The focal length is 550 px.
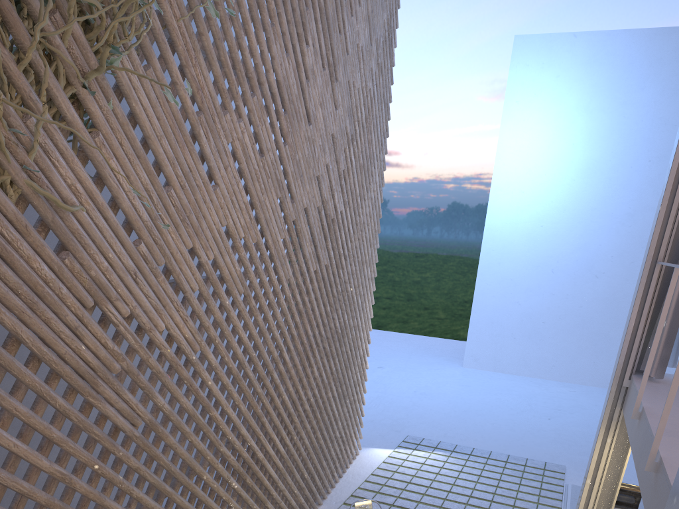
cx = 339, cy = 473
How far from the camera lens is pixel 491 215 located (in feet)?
26.4

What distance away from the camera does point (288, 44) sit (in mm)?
2326

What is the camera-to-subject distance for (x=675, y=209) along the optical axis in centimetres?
224

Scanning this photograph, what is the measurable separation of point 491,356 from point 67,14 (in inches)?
322

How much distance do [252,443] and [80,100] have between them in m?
1.56

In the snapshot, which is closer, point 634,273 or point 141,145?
point 141,145

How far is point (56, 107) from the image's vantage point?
1.28m

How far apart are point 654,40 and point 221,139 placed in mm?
7598

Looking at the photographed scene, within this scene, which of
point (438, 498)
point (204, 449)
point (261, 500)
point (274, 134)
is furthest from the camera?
point (438, 498)

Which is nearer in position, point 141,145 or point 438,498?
point 141,145

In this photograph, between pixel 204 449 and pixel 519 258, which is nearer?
pixel 204 449

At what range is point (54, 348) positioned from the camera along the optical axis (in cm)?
138

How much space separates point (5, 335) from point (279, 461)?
4.98ft

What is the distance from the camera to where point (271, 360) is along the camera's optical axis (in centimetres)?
292

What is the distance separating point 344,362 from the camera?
4.15 m

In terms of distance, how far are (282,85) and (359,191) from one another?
1.48 metres

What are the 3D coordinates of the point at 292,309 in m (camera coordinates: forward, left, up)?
(2.91, 0.25, 0.87)

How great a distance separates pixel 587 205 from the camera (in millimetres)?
7552

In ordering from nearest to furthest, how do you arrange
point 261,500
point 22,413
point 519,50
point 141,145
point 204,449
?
point 22,413
point 141,145
point 204,449
point 261,500
point 519,50

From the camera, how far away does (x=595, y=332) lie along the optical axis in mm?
8058

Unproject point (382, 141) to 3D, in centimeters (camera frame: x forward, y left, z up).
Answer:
(405, -32, 247)

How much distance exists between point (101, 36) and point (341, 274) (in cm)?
237

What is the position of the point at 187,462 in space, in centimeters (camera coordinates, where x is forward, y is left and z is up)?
(212, 59, 4)
